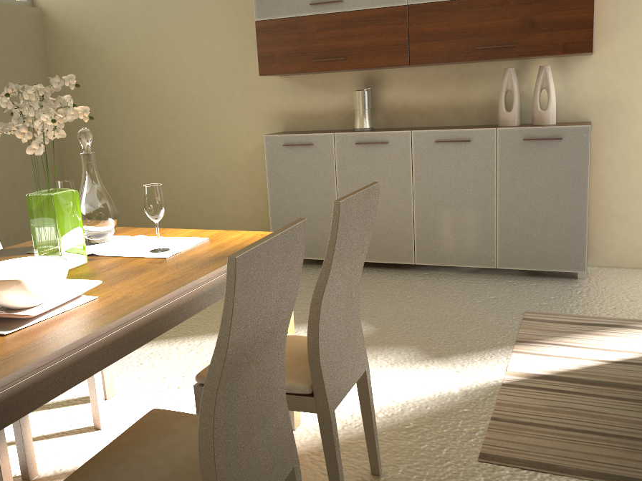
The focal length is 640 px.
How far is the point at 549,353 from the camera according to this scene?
122 inches

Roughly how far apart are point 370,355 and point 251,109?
2.74 meters

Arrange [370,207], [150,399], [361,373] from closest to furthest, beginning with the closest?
[370,207], [361,373], [150,399]

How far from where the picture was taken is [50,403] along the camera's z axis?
9.49 ft

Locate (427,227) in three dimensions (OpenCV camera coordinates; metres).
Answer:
(0.76, -0.09, 4.52)

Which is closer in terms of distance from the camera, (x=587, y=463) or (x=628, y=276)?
(x=587, y=463)

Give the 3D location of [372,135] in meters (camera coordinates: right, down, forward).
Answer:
(0.37, -0.75, 4.52)

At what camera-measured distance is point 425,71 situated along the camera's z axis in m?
4.60

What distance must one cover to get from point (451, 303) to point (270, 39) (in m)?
2.33

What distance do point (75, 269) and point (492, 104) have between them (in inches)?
131

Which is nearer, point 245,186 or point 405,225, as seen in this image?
point 405,225

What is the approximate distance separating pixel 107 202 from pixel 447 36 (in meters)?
2.71

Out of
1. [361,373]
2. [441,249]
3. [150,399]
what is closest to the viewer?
[361,373]

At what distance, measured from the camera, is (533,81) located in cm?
434

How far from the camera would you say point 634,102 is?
413 centimetres

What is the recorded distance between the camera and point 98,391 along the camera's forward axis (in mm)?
2599

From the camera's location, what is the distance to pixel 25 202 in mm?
5720

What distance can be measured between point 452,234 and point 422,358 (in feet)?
5.02

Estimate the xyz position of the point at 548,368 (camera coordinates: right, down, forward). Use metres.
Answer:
(1.05, 0.59, 2.92)

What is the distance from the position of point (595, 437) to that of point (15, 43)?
5.46 meters

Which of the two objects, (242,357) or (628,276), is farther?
(628,276)

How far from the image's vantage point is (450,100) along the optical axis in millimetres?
4584

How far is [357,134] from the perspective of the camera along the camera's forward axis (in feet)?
15.0
